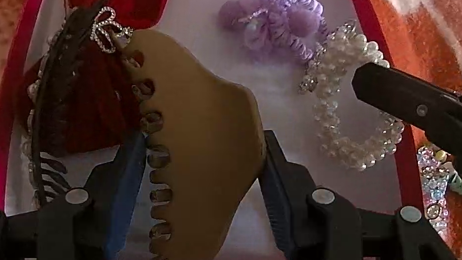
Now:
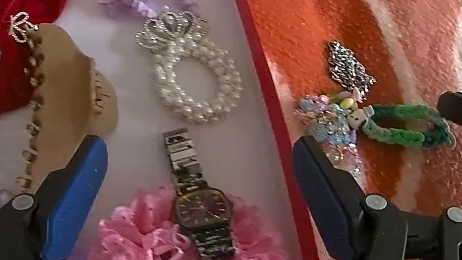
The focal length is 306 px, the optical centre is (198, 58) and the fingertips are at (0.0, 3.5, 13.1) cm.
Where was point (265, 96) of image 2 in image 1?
[400, 145]
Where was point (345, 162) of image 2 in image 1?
[437, 214]
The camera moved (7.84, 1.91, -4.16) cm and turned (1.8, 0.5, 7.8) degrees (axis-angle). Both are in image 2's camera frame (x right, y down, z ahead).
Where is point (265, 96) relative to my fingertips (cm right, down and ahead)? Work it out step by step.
Same point in image 1: (400, 145)
Lens distortion: too large to triangulate
Depth ≈ 18.4 cm
Right of the camera = (x - centre x) × depth / focal length = (265 - 198) × 18.4 / 306 = 4.0 cm
Down from the camera = (y - centre y) × depth / focal length = (96 - 58) × 18.4 / 306 = 2.3 cm
From the fingertips = (right, down, depth) - fingertips = (4.0, 2.3, 18.4) - (0.0, 3.5, 13.1) = (4.0, -1.2, 5.3) cm
Would closing now pinch that exact spot? no
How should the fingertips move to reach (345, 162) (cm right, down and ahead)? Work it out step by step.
Same point in image 1: (437, 214)
Lens distortion: too large to triangulate
Depth ≈ 18.7 cm
Right of the camera ≈ 10.3 cm
Down from the camera ≈ 7.2 cm
From the fingertips = (right, down, depth) - fingertips = (10.3, 7.2, 18.7) - (0.0, 3.5, 13.1) = (10.3, 3.7, 5.6) cm
Would closing now pinch that exact spot? no
